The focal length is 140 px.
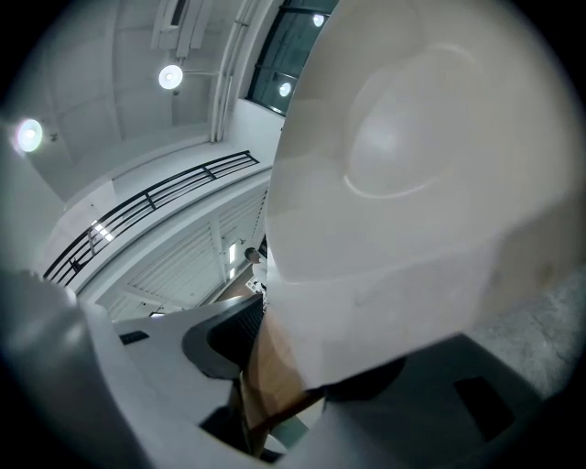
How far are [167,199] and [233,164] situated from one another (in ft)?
5.243

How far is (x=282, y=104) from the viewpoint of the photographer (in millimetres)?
2422

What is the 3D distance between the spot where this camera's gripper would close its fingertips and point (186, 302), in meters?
5.535

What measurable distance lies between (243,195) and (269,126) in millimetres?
1742

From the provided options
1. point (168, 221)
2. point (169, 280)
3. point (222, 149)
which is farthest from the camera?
point (222, 149)

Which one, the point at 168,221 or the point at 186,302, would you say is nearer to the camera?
the point at 168,221

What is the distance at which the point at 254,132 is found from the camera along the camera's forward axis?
286.9cm

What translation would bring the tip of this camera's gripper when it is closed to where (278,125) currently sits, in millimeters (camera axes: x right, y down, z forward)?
(-309, -2287, 2390)

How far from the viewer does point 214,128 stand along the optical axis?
286.0 centimetres

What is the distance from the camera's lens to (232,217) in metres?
3.011

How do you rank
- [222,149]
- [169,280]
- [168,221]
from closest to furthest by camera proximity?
[168,221]
[169,280]
[222,149]

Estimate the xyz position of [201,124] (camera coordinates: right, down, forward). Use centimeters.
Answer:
(-276.6, -321.1, 308.1)

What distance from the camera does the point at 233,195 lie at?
2.123 m

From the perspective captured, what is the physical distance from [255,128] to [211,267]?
395.2 centimetres

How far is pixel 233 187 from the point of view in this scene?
7.291 feet

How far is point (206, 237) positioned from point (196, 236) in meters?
0.327

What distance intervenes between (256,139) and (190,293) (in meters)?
4.838

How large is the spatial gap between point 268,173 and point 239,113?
1949mm

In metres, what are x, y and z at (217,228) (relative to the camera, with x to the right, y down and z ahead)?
(-1.501, -0.042, 2.516)

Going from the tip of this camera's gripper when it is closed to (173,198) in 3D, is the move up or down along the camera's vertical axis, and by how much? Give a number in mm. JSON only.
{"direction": "up", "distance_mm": 602}

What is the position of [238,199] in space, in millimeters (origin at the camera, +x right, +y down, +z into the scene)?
(-952, -543, 2256)

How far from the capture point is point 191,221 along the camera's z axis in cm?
163.0

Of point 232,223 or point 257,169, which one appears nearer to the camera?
point 257,169

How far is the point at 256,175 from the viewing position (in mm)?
2611

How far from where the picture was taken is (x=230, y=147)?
3.305 metres
